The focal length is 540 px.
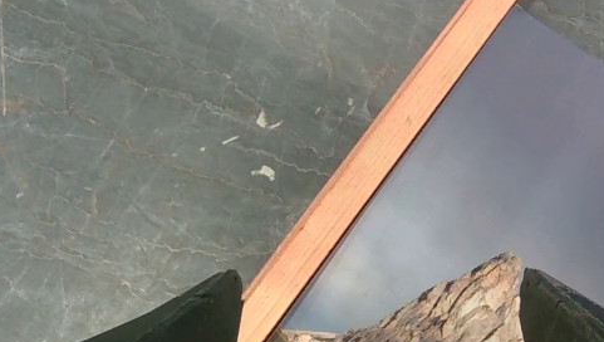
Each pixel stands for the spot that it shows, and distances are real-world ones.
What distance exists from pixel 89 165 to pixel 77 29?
0.216 ft

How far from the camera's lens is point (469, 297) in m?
0.221

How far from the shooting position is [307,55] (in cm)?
26.8

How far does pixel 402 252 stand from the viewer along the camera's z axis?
0.757 feet

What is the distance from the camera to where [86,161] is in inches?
10.41

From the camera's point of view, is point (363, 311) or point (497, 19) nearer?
point (363, 311)

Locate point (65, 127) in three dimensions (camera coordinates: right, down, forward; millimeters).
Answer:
(-106, -19, 269)

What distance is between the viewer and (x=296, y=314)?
23.2 cm

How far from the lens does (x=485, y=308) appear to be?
0.219m

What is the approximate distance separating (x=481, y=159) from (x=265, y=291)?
0.112 metres

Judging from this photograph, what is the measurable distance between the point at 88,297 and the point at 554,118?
0.739 ft

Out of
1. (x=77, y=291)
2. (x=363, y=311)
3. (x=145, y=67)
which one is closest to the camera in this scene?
(x=363, y=311)

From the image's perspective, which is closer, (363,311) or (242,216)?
(363,311)

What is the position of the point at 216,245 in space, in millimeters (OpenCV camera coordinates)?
(-37, 34, 251)

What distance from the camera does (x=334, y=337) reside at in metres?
0.227

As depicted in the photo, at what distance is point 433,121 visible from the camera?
0.797 ft

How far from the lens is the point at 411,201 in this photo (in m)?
0.235

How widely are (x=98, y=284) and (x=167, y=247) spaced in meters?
0.034

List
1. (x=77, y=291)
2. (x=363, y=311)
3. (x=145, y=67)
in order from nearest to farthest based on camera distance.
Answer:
(x=363, y=311), (x=77, y=291), (x=145, y=67)

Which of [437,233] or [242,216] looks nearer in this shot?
[437,233]

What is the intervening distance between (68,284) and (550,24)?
0.259 metres

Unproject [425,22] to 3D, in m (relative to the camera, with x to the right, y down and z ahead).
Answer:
(0.061, -0.073, 0.267)

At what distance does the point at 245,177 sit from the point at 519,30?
0.148 metres
